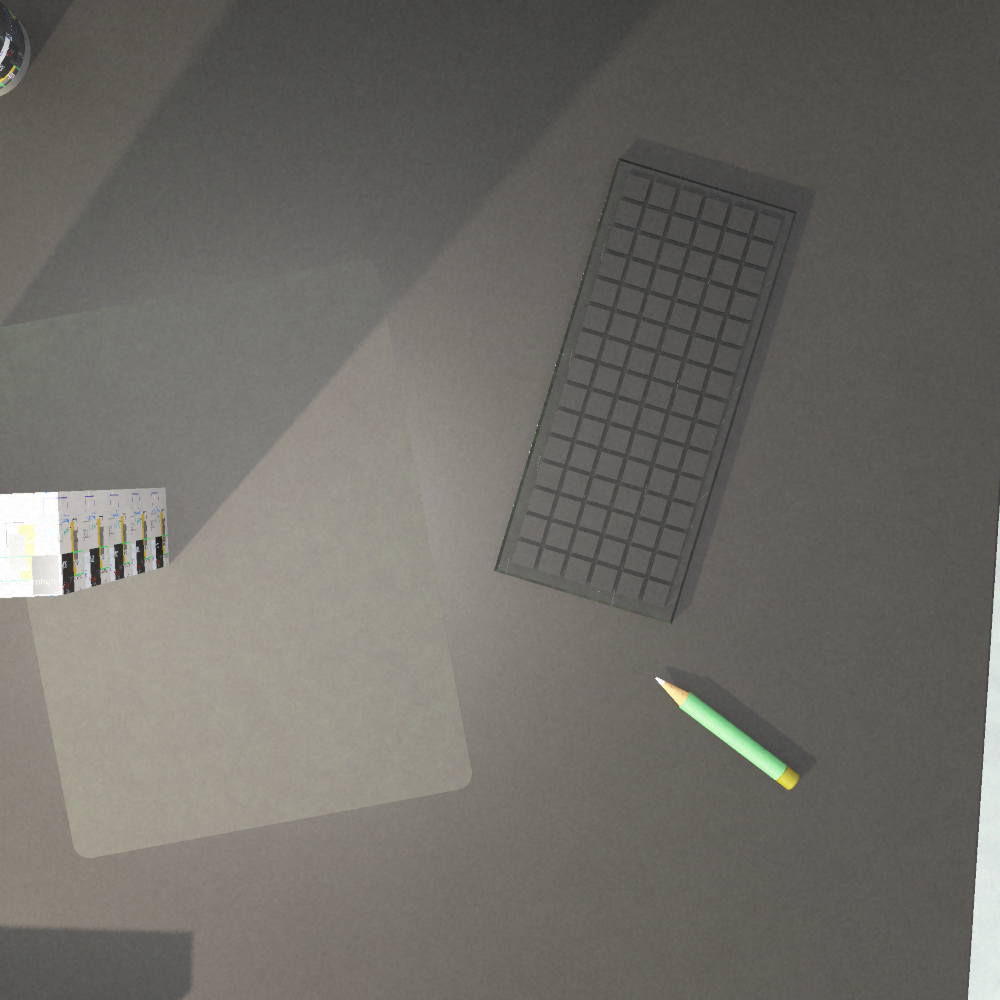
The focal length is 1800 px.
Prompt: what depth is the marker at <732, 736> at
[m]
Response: 1.26

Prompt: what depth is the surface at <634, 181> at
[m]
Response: 1.25

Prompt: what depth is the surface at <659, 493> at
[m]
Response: 1.26

